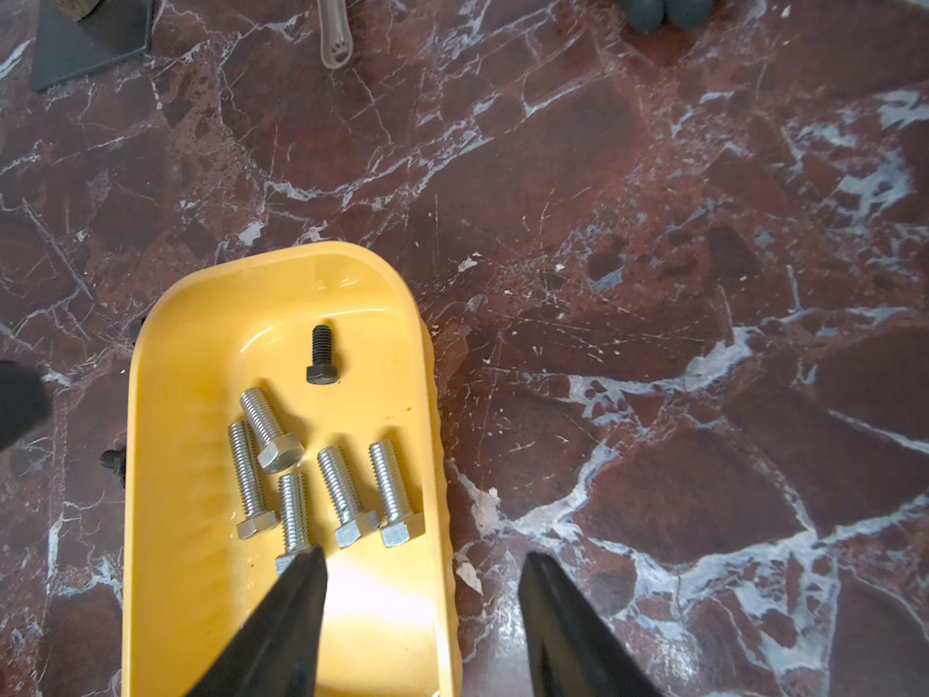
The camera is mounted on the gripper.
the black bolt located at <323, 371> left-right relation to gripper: left
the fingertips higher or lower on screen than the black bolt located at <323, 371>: lower
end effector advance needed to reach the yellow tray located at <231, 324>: 0.170 meters
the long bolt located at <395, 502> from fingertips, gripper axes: 0.014 meters to the left, then 0.081 meters down, then 0.094 meters forward
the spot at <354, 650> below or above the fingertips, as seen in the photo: below
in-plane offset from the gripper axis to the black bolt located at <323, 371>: 0.059 meters to the left, then 0.036 meters down
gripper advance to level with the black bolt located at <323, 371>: 0.143 meters
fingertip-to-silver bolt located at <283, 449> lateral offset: 0.079 meters to the left
